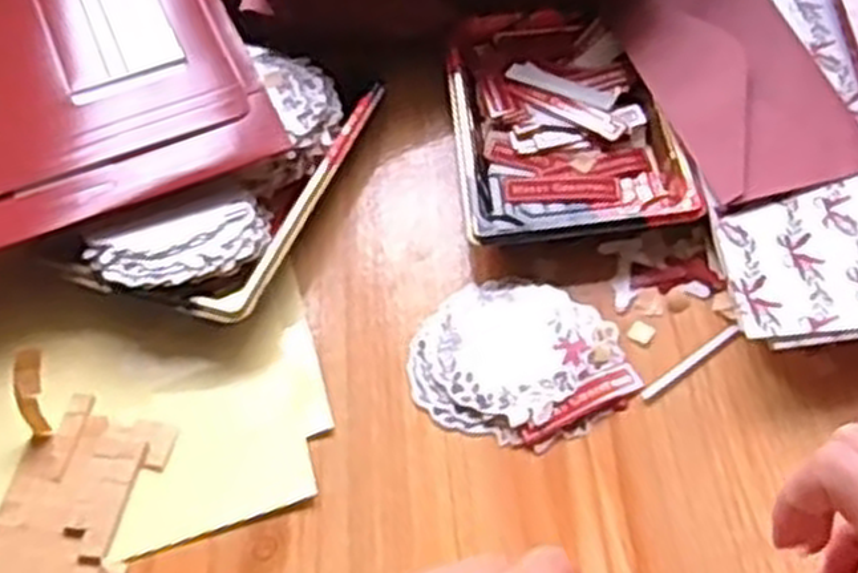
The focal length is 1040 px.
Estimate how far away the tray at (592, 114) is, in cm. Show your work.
Edges: (461, 185), (701, 185)
Real size ≈ 12.4 cm
Apparent size = 701 - 461 = 240 px
Depth = focal length * real size / apparent size = 1040 * 12.4 / 240 = 53.7 cm
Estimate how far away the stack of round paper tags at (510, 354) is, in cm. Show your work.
Edges: (407, 377), (642, 379)
Real size ≈ 10.3 cm
Apparent size = sqrt((642 - 407)^2 + (379 - 377)^2) = 235 px
Depth = focal length * real size / apparent size = 1040 * 10.3 / 235 = 45.6 cm
